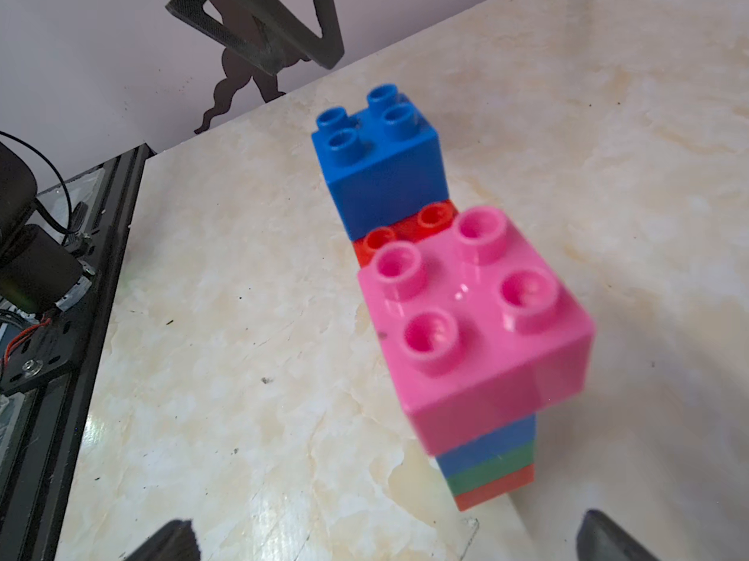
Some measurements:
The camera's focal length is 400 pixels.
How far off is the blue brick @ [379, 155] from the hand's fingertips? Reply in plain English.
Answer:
3.5 inches in a straight line.
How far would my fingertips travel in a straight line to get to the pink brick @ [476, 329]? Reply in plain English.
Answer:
2.3 inches.
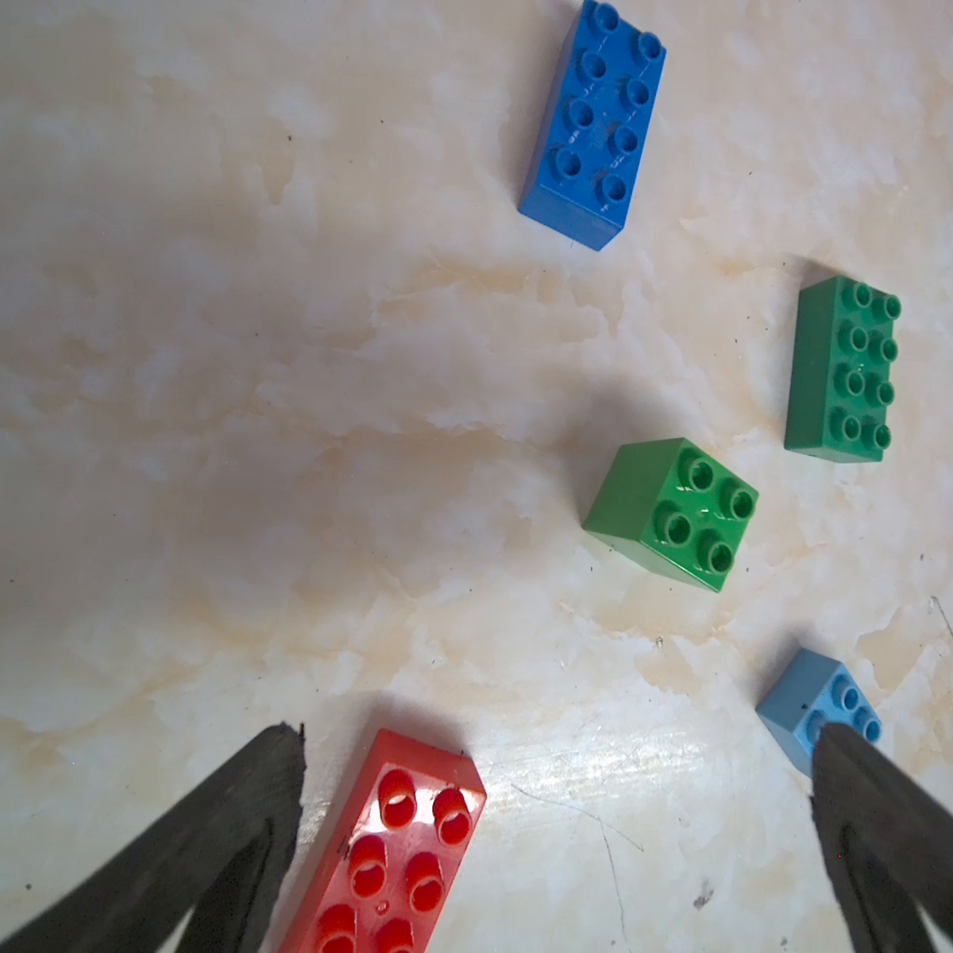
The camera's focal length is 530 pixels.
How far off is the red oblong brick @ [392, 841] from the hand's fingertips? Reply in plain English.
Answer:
2.9 inches in a straight line.
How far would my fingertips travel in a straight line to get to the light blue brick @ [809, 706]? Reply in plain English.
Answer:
5.3 inches.
